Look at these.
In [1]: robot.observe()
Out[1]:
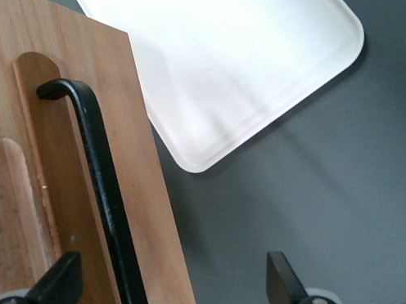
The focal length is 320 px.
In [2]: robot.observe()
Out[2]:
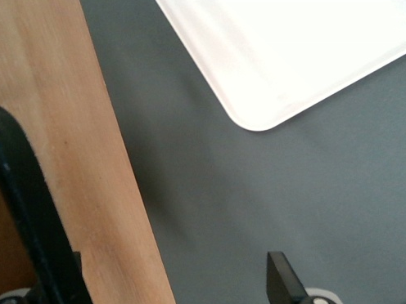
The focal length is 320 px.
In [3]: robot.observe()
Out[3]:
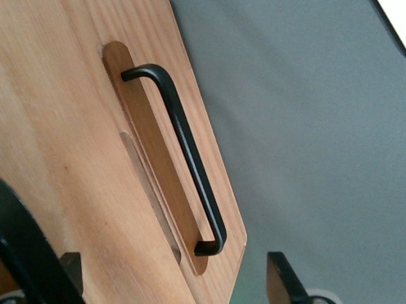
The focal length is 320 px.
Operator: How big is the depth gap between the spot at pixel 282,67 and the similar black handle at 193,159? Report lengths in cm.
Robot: 8.8 cm
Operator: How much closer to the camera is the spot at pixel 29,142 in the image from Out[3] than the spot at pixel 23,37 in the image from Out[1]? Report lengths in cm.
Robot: 3.2 cm
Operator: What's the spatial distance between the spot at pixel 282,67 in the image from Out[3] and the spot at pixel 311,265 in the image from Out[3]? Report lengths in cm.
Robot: 26.0 cm
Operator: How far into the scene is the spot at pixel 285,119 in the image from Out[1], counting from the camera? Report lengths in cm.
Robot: 37.5 cm
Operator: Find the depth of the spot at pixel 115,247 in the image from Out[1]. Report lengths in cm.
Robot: 14.8 cm
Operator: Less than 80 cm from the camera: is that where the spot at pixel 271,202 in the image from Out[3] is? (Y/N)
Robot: Y
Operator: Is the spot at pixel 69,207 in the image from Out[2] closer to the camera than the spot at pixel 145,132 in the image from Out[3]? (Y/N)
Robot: Y
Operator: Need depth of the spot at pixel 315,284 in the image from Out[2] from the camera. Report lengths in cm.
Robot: 38.2 cm
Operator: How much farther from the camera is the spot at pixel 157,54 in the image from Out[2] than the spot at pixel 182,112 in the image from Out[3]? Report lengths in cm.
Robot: 14.1 cm
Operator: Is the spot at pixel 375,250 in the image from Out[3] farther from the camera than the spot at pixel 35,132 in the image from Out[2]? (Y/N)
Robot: Y
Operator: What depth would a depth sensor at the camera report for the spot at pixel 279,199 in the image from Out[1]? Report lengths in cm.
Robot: 38.8 cm
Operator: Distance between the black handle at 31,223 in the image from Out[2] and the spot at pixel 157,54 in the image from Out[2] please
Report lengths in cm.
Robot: 29.2 cm
